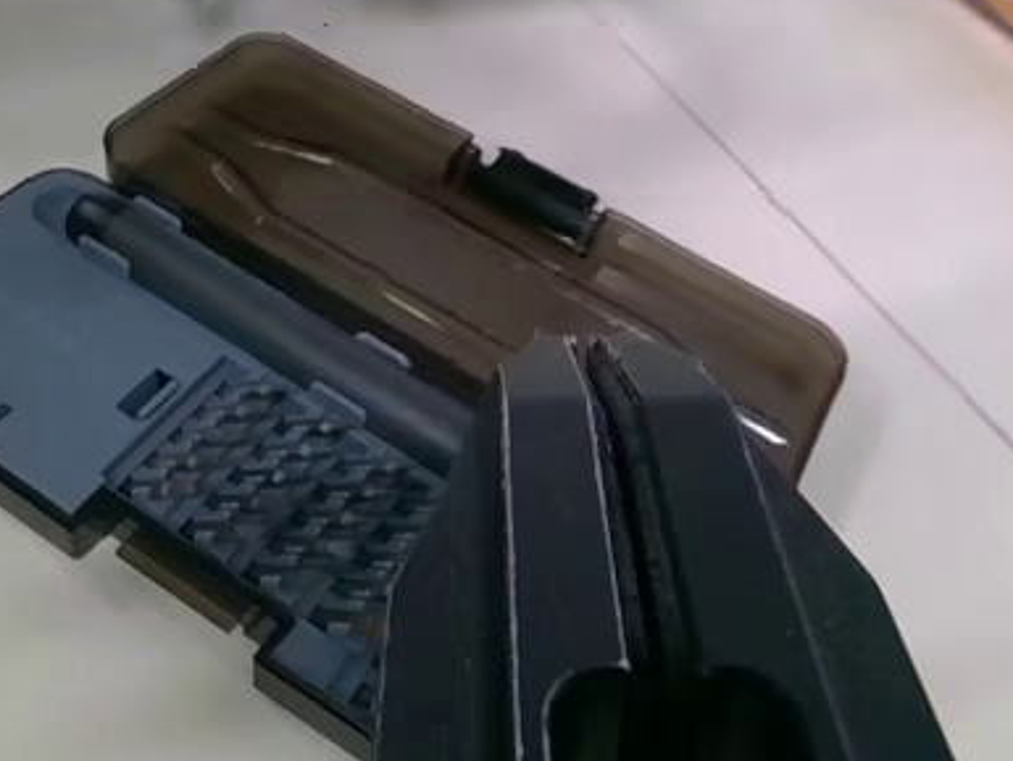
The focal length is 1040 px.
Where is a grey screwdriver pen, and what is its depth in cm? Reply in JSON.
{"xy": [301, 346], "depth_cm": 24.0}
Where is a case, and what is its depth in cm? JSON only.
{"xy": [219, 354], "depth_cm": 23.9}
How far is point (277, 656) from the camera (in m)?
0.191
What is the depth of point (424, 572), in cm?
6.8
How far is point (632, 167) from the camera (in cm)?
35.3
